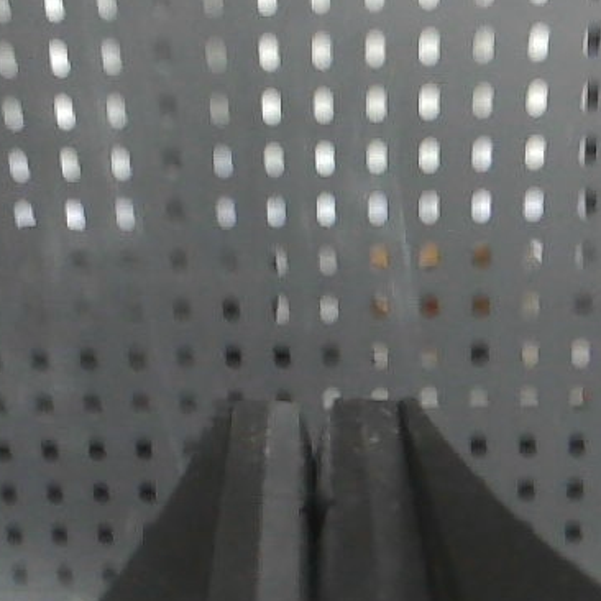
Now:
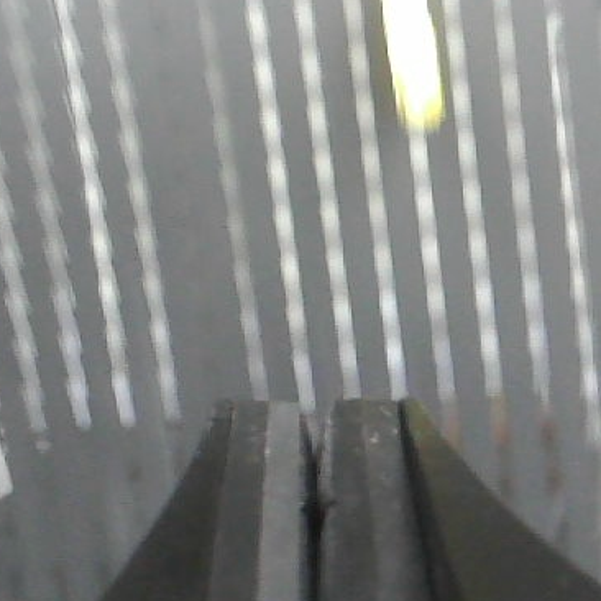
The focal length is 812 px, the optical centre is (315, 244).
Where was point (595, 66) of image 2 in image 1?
out of view
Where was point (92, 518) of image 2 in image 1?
[25, 258]
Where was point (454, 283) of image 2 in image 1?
[455, 29]
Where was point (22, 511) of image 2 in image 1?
out of view
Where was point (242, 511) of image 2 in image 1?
on the gripper
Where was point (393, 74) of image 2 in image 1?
out of view
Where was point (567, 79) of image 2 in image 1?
out of view
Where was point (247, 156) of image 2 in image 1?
out of view
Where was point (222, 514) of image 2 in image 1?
on the gripper
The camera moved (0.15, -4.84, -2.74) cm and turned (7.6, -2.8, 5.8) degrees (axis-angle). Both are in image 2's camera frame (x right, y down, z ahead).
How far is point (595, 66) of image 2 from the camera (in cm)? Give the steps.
Same point in image 1: out of view, so can't triangulate
Estimated depth ≈ 26.2 cm
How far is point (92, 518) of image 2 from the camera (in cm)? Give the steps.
Same point in image 1: (25, 258)
Lens distortion: small
Corrected for the turn = (25, 258) rotated by (-7.6, 2.8, -5.8) degrees = (74, 393)
Shift in y = 393 - 518 = -125 px
Pixels from centre = 393 - 244 = 149 px
Depth = (focal length · move down - pixels from centre · move ahead) / shift = (812 · (-4.84) - 149 · (-2.74)) / (-125) = (-3930.08 - (-408.26)) / (-125) = -3521.82 / (-125) = 28.2 cm
